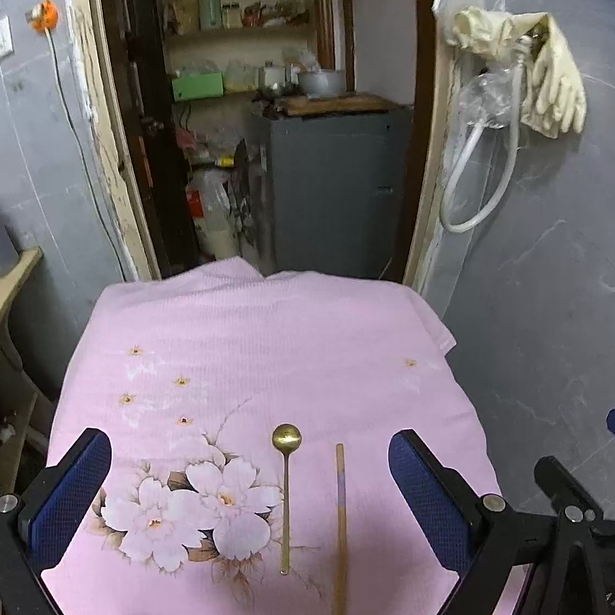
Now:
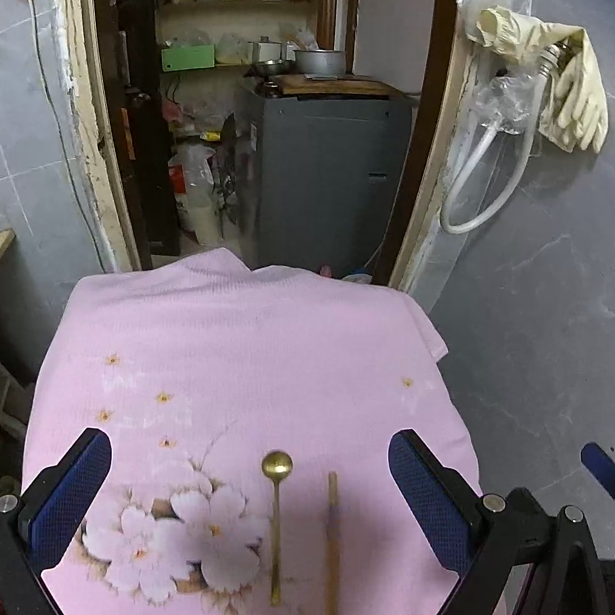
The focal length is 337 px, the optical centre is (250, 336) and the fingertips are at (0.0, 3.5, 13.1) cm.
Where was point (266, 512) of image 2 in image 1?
[276, 482]
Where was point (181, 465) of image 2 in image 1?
[196, 440]
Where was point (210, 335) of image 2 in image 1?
[224, 328]
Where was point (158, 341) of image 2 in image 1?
[176, 334]
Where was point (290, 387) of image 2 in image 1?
[298, 369]
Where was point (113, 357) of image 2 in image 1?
[136, 348]
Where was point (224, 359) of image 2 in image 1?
[237, 347]
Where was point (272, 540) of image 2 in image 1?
[282, 509]
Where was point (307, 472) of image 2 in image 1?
[315, 443]
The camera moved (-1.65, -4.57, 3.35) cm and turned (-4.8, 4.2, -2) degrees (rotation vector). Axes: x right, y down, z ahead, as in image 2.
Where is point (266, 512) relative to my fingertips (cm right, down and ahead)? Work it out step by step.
Same point in image 1: (276, 482)
Lens distortion: too large to triangulate
Depth by eye ≈ 27.2 cm
Right of the camera ≈ 1.5 cm
Down from the camera ≈ 15.7 cm
From the fingertips = (right, down, depth) - fingertips = (1.5, 15.7, 27.2) - (0.0, 3.5, 13.1) = (1.5, 12.2, 14.1) cm
Would the fingertips close on that exact spot? no
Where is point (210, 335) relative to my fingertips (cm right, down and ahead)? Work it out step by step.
Same point in image 1: (224, 328)
Lens distortion: small
Corrected for the turn = (224, 328) rotated by (4.8, -4.2, 2) degrees = (200, 298)
Parallax in y = 298 - 335 = -37 px
Pixels from centre = 298 - 336 = -38 px
Depth = (focal length · move down - pixels from centre · move ahead) / parallax = (337 · (-4.57) - (-38) · 3.35) / (-37) = (-1540.09 - (-127.3)) / (-37) = -1412.79 / (-37) = 38.2 cm
Right of the camera = (x - centre x) · depth / focal length = (210 - 250) · 38.2 / 337 = -4.5 cm
Down from the camera = (y - centre y) · depth / focal length = (335 - 336) · 38.2 / 337 = -0.1 cm
From the fingertips = (right, down, depth) - fingertips = (-4.5, -0.1, 38.2) - (0.0, 3.5, 13.1) = (-4.5, -3.6, 25.1) cm
Would the fingertips close on that exact spot? no
